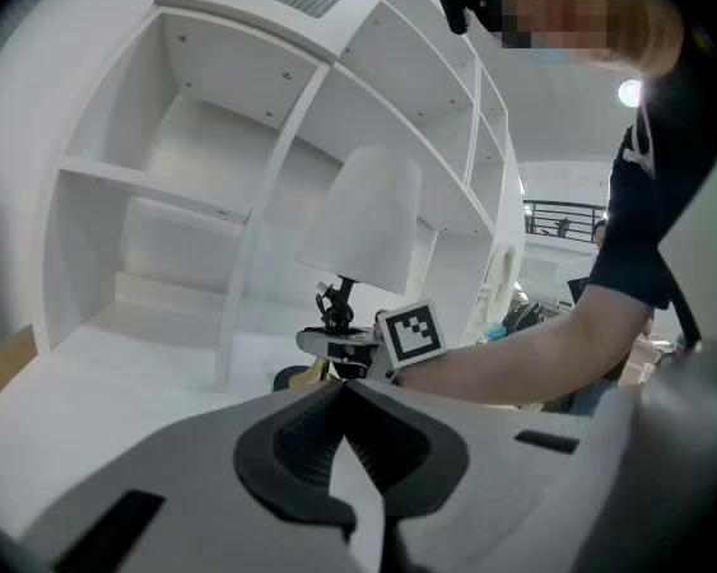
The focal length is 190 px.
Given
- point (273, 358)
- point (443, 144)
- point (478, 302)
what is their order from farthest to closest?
point (478, 302) > point (443, 144) > point (273, 358)

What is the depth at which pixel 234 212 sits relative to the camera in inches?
7.45

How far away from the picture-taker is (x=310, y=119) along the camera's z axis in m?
0.33

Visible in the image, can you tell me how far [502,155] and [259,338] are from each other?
1.03m

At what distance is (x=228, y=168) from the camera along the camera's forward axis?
13.06 inches

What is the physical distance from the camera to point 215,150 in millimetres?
304

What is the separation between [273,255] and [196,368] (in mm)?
307

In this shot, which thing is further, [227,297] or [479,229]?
[479,229]

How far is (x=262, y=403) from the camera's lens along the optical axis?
0.07 meters

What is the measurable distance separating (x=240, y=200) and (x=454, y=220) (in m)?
0.66

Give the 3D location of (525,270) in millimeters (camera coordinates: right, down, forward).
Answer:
(4376, -431, 4204)

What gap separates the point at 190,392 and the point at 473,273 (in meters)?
0.83

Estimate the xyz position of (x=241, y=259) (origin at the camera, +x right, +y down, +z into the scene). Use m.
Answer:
(-0.136, -0.033, 0.200)

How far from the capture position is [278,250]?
454 mm

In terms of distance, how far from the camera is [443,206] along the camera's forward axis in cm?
56.0

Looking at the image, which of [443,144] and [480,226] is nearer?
[443,144]

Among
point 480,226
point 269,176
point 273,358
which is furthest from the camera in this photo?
point 480,226

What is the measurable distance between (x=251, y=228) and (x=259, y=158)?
0.983 feet

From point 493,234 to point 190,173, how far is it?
90.0cm

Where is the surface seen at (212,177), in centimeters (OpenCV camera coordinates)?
(-31.1, -23.8, 31.7)

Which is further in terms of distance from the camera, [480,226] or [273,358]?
[480,226]

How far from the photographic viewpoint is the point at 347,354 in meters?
0.24

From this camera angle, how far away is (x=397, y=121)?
285 mm
